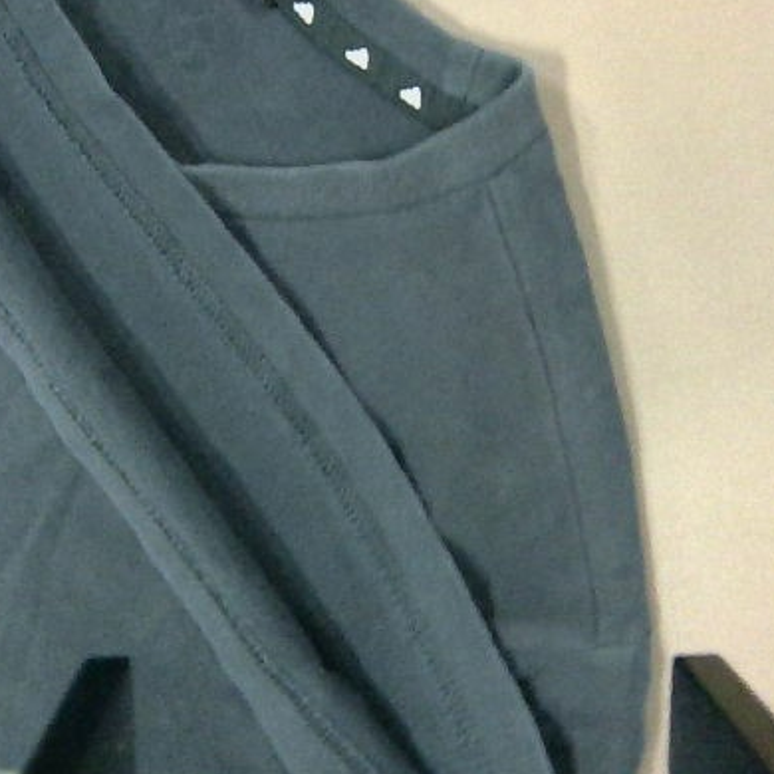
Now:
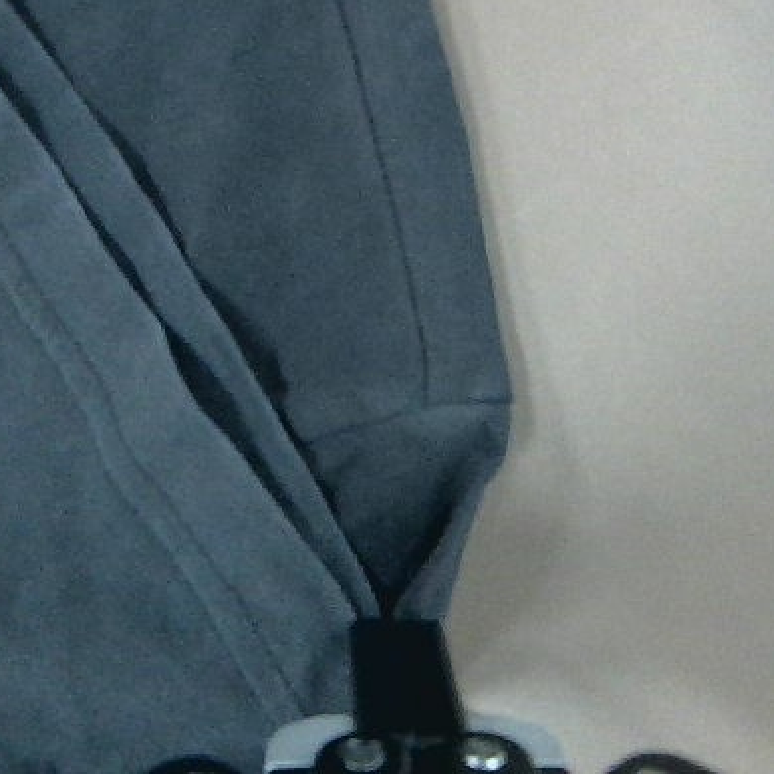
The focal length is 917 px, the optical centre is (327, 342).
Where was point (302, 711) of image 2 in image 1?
out of view
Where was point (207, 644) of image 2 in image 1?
out of view
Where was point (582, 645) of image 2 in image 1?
out of view
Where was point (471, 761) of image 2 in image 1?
on the gripper
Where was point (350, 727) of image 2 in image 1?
out of view
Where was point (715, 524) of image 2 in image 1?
out of view
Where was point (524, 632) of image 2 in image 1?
out of view
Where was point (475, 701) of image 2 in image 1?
out of view
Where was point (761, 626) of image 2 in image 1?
out of view
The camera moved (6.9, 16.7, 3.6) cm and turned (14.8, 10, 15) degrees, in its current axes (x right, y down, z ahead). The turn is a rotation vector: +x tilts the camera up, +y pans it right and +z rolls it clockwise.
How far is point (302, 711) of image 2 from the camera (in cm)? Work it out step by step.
Match in image 1: out of view, so can't triangulate
Estimated depth ≈ 17.7 cm
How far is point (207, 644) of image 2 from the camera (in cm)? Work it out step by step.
Match in image 1: out of view, so can't triangulate
Estimated depth ≈ 18.3 cm
